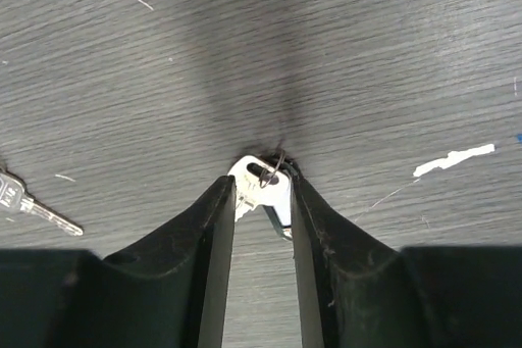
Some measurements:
Would the tool's pointing direction hit within 1.3 inches of the white-faced tagged key at (254, 176)?
Answer:
Yes
remaining TCP advance to the white-faced tagged key at (254, 176)?
Answer:
0.5 inches
